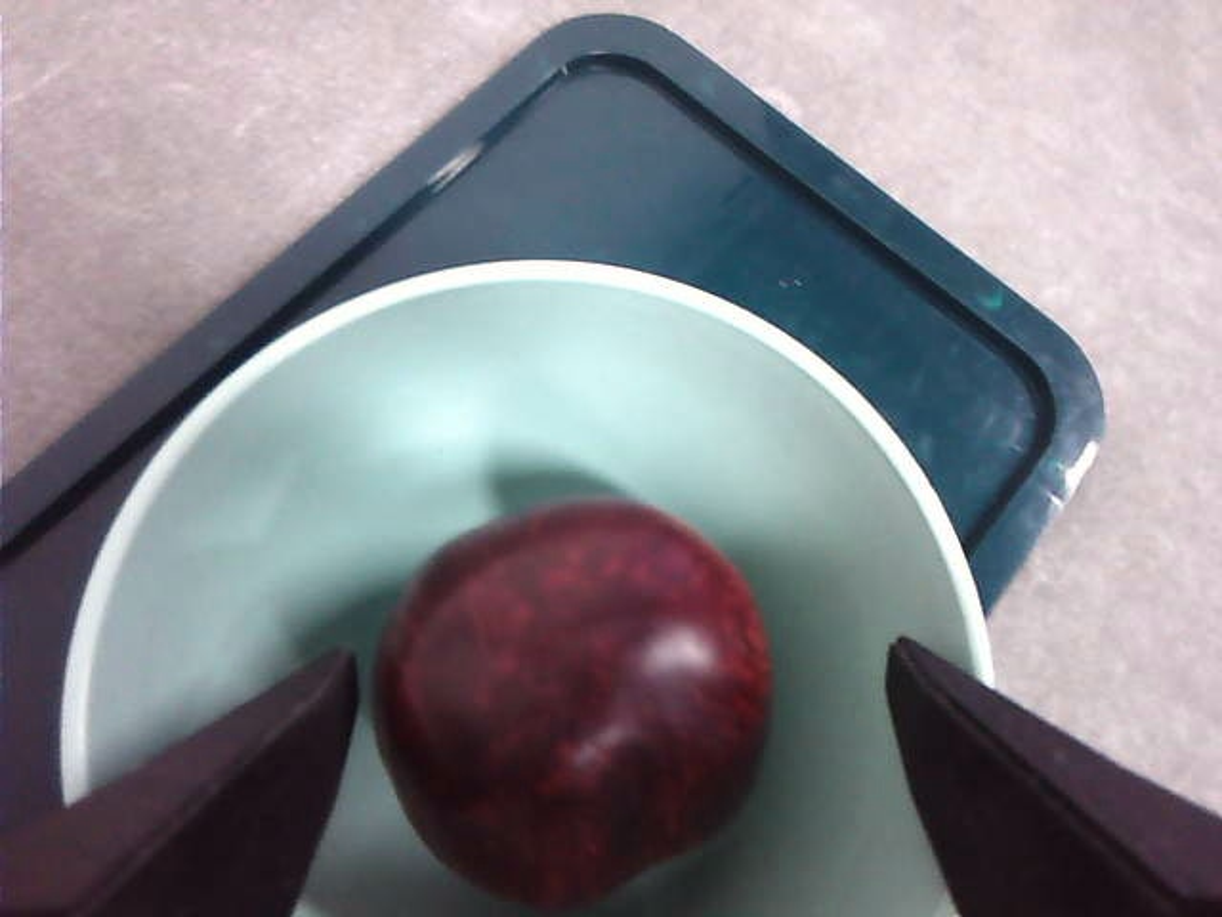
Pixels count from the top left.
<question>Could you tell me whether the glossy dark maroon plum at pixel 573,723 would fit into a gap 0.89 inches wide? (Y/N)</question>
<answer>N</answer>
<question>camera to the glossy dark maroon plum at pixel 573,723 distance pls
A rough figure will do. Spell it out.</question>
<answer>four inches</answer>
